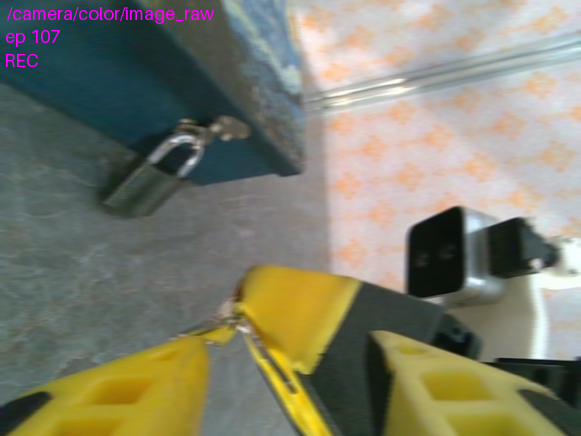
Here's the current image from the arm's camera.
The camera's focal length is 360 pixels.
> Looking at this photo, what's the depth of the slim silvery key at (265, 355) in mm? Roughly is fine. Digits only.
115
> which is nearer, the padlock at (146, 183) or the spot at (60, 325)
spot at (60, 325)
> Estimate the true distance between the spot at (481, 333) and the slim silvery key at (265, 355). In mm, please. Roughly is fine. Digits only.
95
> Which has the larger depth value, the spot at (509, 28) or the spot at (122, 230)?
spot at (509, 28)
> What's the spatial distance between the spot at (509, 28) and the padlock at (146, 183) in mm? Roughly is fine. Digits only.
719
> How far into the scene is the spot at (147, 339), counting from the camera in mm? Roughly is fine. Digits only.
187
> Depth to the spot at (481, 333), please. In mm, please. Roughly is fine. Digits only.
149
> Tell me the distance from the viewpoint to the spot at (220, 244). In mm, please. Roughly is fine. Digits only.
273
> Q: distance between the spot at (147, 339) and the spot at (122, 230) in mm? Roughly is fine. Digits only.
59
